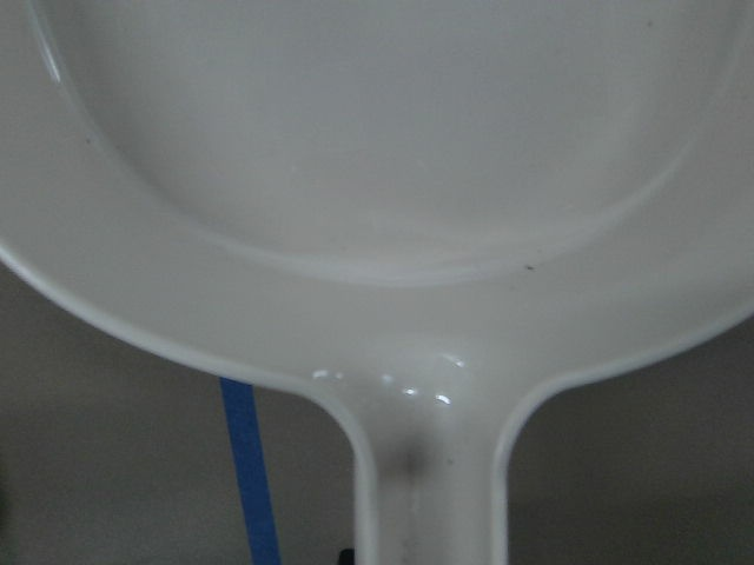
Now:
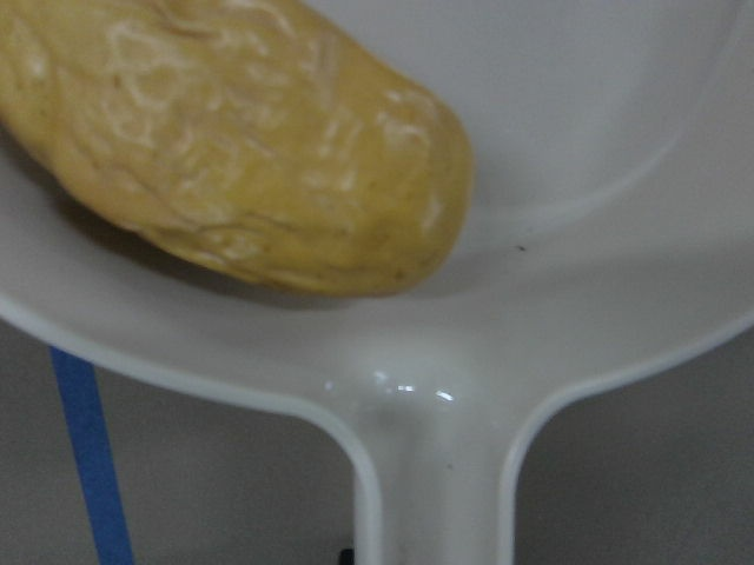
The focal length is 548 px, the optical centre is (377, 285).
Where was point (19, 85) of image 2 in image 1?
out of view
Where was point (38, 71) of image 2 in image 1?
out of view
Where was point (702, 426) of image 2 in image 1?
out of view
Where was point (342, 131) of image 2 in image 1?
out of view
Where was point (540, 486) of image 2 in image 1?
[651, 388]
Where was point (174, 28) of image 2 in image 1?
out of view
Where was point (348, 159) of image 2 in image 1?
out of view
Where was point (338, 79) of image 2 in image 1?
out of view
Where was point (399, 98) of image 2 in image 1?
out of view
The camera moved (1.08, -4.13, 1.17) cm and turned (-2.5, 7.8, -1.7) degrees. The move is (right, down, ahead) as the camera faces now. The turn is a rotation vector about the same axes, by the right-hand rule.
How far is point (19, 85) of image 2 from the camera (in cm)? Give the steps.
Same point in image 1: out of view, so can't triangulate
Depth ≈ 8.9 cm
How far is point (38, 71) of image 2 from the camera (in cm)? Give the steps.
Same point in image 1: out of view, so can't triangulate
Depth ≈ 8.8 cm
